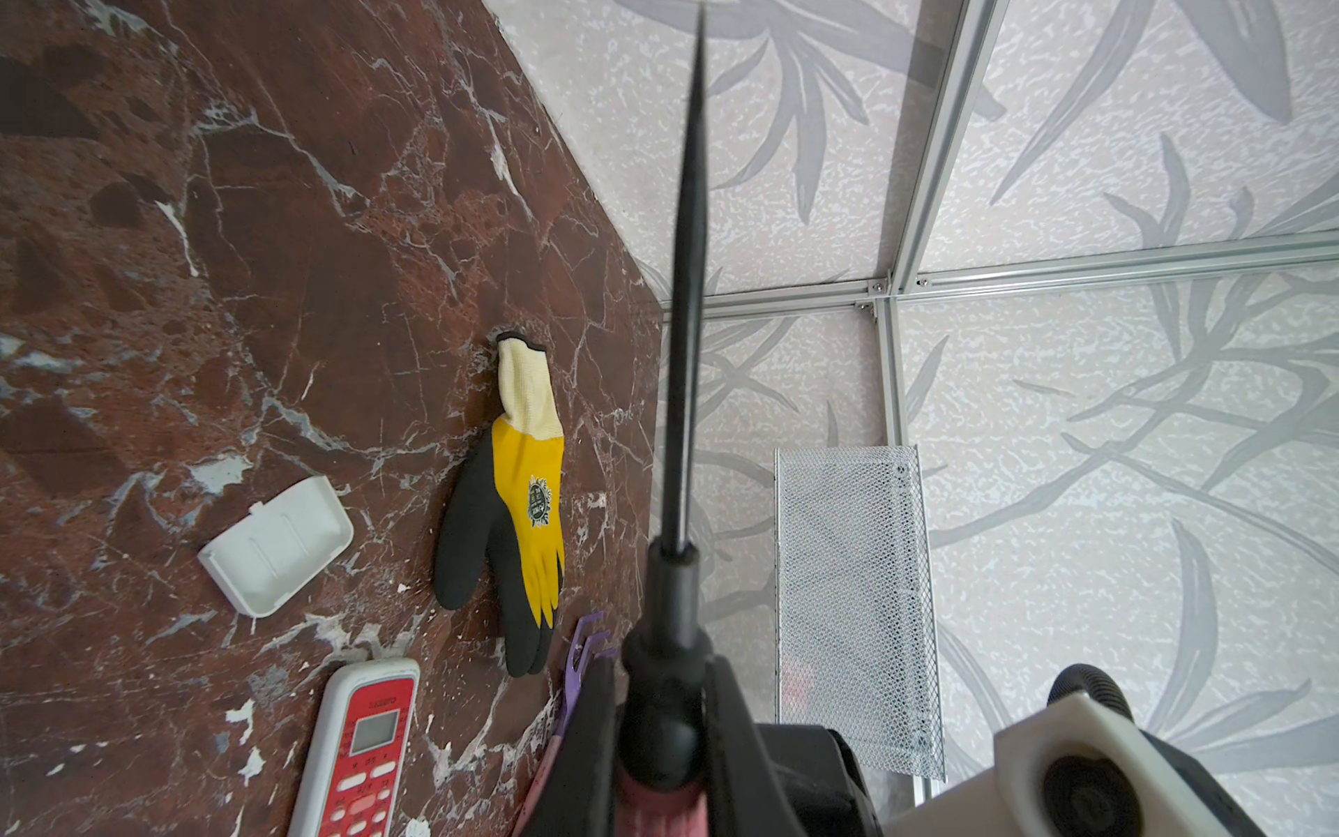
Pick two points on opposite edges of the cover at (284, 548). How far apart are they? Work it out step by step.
Real size ≈ 4.1 cm
Edge pixels: (251, 507), (310, 579)
Apparent size = √((310 - 251)² + (579 - 507)²) = 93 px
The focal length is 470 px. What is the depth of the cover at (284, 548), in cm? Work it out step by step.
Distance = focal length · real size / apparent size = 470 · 4.1 / 93 = 20.7 cm
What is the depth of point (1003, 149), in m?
0.521
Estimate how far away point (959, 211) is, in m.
0.614
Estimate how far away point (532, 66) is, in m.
0.461
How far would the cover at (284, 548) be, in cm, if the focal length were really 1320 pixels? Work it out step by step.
Distance = focal length · real size / apparent size = 1320 · 4.1 / 93 = 58.2 cm
